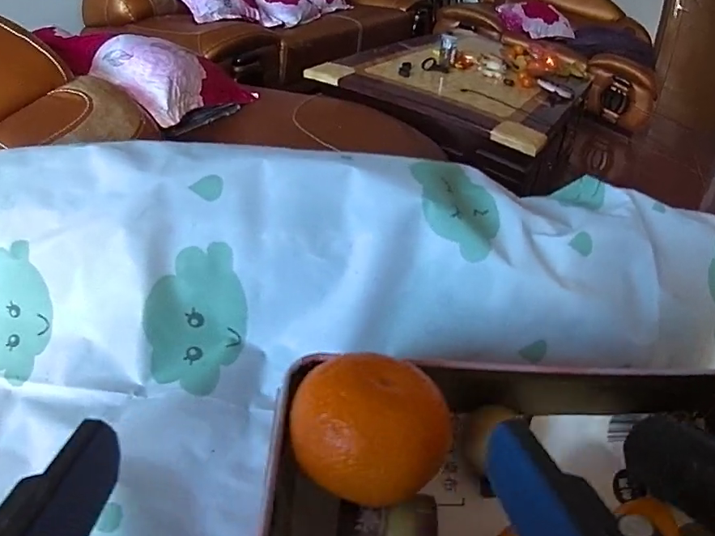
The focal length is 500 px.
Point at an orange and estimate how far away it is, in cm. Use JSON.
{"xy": [366, 417], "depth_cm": 13.0}
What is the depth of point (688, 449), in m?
0.093
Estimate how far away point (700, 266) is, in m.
0.199
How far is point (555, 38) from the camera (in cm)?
263.3
